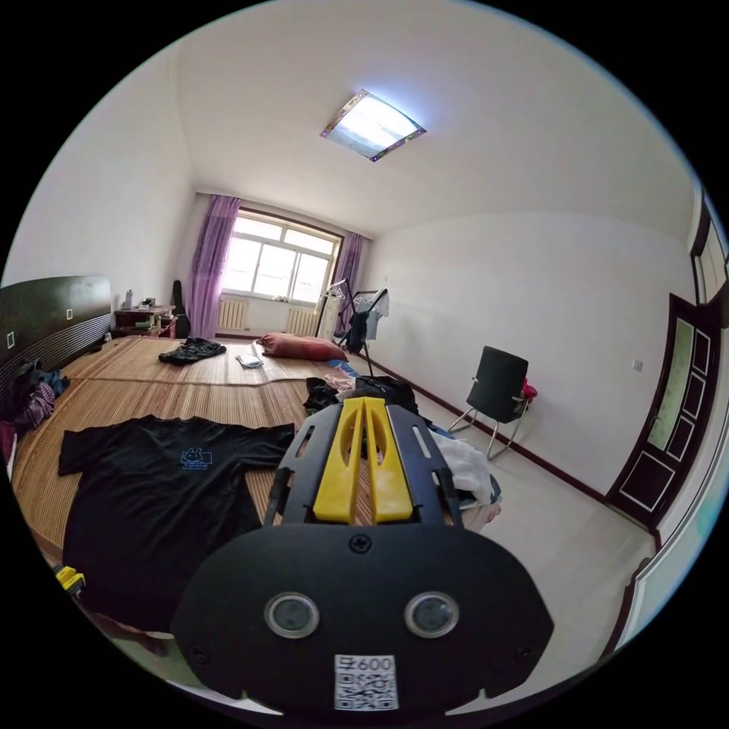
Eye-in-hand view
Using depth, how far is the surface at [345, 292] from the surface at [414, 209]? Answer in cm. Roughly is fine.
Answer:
~250 cm
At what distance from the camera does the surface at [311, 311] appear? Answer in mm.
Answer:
~5903 mm
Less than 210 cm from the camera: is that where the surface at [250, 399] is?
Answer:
yes
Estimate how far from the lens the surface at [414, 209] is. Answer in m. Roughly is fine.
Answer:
~3.91 m
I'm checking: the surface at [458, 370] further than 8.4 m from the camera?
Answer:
no
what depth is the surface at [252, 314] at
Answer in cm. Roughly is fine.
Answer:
~511 cm
